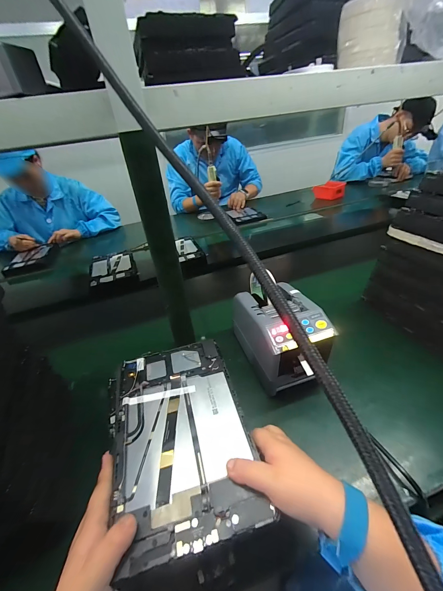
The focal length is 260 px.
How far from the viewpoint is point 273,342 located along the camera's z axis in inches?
14.93

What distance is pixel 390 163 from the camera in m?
1.510

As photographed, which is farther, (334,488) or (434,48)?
(434,48)

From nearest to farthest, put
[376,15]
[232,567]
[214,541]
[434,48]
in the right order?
[214,541], [232,567], [376,15], [434,48]

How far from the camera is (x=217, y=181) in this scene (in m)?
1.227

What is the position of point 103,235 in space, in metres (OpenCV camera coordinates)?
(-0.589, -0.297, 1.300)

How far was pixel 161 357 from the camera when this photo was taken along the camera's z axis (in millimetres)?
398

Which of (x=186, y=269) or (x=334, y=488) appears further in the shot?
(x=186, y=269)

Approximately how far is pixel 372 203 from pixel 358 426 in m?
1.972

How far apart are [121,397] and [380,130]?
1.971 m

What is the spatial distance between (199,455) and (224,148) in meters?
1.568

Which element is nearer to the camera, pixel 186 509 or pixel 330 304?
pixel 186 509

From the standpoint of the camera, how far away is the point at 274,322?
40.6 cm

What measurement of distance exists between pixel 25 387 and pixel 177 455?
0.246 meters

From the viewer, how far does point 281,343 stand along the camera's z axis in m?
0.377

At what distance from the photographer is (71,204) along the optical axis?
1317 millimetres

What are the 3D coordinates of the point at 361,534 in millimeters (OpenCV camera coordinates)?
(113, 192, 210)

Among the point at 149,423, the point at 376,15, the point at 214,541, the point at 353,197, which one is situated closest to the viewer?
the point at 214,541

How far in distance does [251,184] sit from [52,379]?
152.1 cm

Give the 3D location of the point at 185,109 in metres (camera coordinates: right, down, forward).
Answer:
(-0.050, -0.263, 0.370)

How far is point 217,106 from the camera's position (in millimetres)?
393

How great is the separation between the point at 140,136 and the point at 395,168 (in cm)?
170.3

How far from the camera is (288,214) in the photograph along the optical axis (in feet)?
5.687
